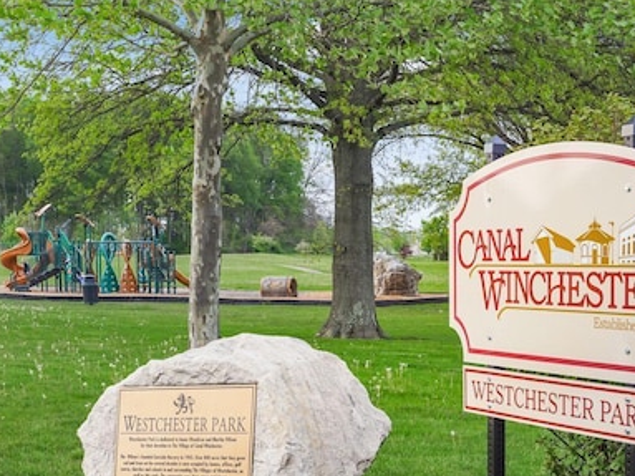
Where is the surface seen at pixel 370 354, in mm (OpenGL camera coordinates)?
(876, -1922, -15968)

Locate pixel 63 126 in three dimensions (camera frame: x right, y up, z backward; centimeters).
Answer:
(-475, 208, -1792)

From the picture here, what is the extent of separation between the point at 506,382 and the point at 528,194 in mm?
1004

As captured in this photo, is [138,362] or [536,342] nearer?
[536,342]

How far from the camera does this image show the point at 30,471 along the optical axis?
755 centimetres

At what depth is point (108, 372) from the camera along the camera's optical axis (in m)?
13.2

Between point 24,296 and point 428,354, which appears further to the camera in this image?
point 24,296

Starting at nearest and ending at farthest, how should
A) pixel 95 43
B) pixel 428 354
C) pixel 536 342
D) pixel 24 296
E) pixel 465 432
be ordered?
pixel 536 342 < pixel 465 432 < pixel 95 43 < pixel 428 354 < pixel 24 296

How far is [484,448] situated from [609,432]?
432cm

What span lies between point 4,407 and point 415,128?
577 inches

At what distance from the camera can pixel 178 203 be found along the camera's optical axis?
21935 mm

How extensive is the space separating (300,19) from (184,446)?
4578 millimetres

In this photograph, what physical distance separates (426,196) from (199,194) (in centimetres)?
1974

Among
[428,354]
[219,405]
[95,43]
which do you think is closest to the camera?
[219,405]

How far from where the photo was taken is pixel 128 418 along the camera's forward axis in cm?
645

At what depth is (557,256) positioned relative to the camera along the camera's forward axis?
16.0 feet

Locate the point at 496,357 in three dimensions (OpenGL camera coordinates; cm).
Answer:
(96, -64, -521)

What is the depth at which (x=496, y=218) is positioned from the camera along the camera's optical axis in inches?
205

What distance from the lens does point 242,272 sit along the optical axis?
55.7 metres

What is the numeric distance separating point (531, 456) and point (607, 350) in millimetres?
4198

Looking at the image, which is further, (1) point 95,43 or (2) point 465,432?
(1) point 95,43

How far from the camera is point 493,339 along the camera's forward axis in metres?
5.23

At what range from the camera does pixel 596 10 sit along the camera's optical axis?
1090 centimetres
